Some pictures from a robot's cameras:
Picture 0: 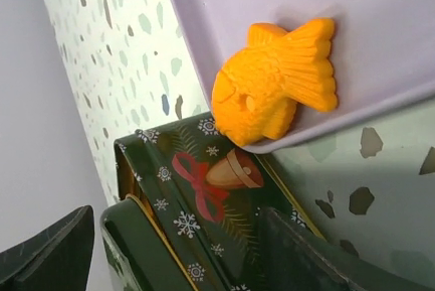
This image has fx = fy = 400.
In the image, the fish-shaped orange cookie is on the right.
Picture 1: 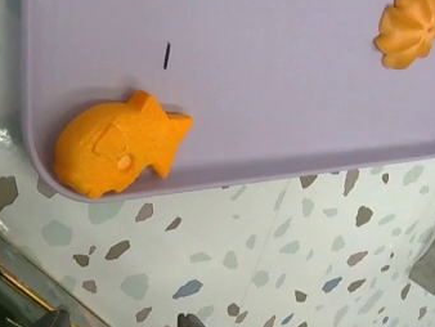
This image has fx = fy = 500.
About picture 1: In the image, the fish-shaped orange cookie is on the left.
